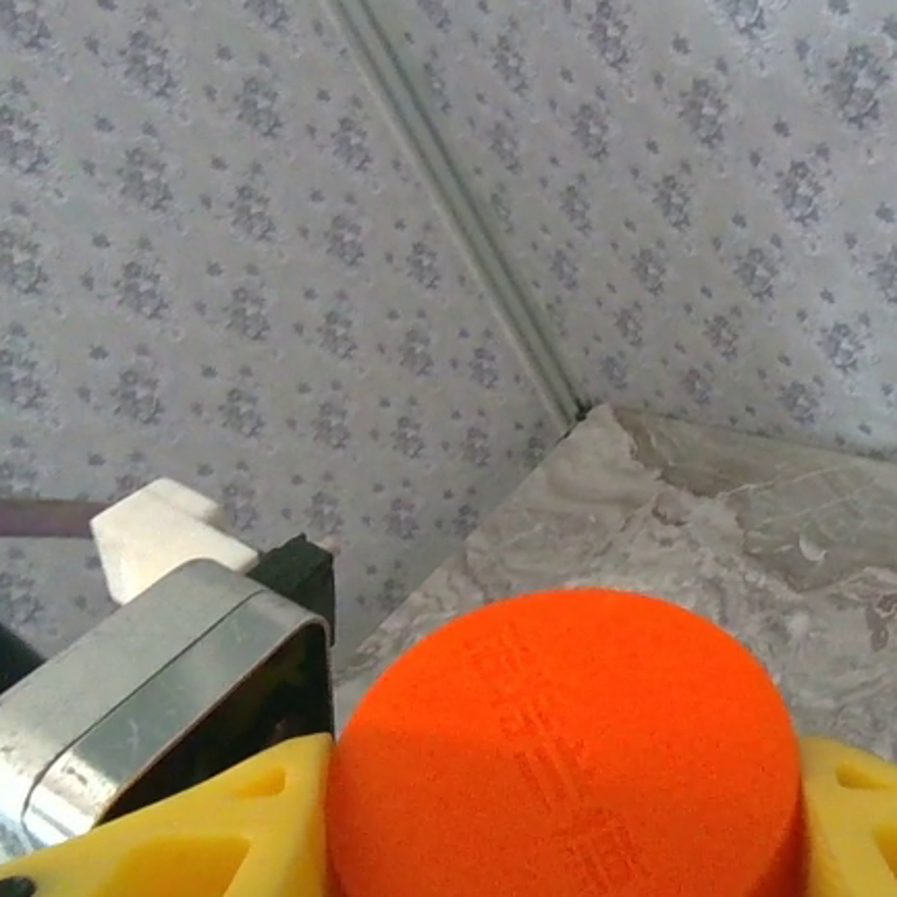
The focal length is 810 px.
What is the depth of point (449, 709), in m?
0.087
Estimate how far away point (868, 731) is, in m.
0.494
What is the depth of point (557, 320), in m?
0.876
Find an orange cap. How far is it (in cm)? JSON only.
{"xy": [561, 802], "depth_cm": 7.7}
